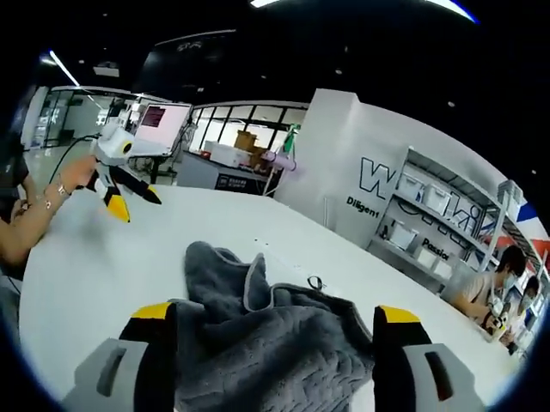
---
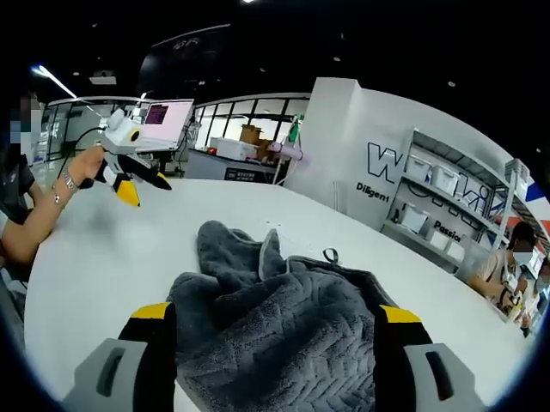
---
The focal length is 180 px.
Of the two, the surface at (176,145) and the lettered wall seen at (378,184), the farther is the lettered wall seen at (378,184).
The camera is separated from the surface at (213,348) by 0.11 metres.
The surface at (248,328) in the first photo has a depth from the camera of 0.16 metres.
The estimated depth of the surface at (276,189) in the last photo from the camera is 1.10 metres.
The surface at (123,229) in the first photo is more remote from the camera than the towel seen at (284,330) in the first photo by 0.14 metres.
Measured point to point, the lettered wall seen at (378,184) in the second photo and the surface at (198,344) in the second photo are 2.77 metres apart.
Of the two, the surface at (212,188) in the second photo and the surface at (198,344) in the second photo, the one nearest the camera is the surface at (198,344) in the second photo.
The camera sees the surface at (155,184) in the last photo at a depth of 0.33 metres.
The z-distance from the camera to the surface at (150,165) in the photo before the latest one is 3.36 metres.
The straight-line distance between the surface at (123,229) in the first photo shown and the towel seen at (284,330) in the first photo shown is 0.39 metres.
